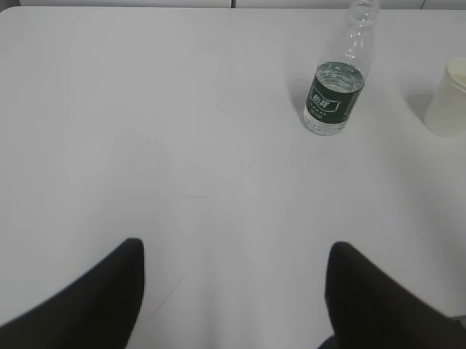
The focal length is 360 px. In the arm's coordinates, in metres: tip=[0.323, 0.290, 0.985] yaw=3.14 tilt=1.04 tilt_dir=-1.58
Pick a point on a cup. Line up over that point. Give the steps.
Cup: pixel (447, 110)
Where the gripper would land: below the image
Offset right in the image ≈ 0.269 m
Offset up in the image ≈ 0.290 m
Image right, in the arm's axes = (cos(yaw), sin(yaw)) = (cos(3.14), sin(3.14)) = (-1.000, 0.002)
Image up, in the arm's axes = (-sin(yaw), cos(yaw)) = (-0.002, -1.000)
Move = offset right · image right + offset up · image up = 0.269 · (-1.000, 0.002) + 0.290 · (-0.002, -1.000) = (-0.270, -0.289) m
Target = tip + move = (0.323, 0.290) + (-0.270, -0.289) = (0.053, 0.001) m
Length of the move = √((-0.270)² + (-0.289)²) = 0.396 m
Already lined up (within 0.02 m)? 0.396 ≥ 0.02, so no
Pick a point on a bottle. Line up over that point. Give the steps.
Bottle: pixel (336, 87)
Where the gripper would land: below the image
Offset right in the image ≈ 0.116 m
Offset up in the image ≈ 0.273 m
Image right, in the arm's axes = (cos(yaw), sin(yaw)) = (cos(3.14), sin(3.14)) = (-1.000, 0.002)
Image up, in the arm's axes = (-sin(yaw), cos(yaw)) = (-0.002, -1.000)
Move = offset right · image right + offset up · image up = 0.116 · (-1.000, 0.002) + 0.273 · (-0.002, -1.000) = (-0.117, -0.273) m
Target = tip + move = (0.323, 0.290) + (-0.117, -0.273) = (0.206, 0.017) m
Length of the move = √((-0.117)² + (-0.273)²) = 0.297 m
Already lined up (within 0.02 m)? 0.297 ≥ 0.02, so no
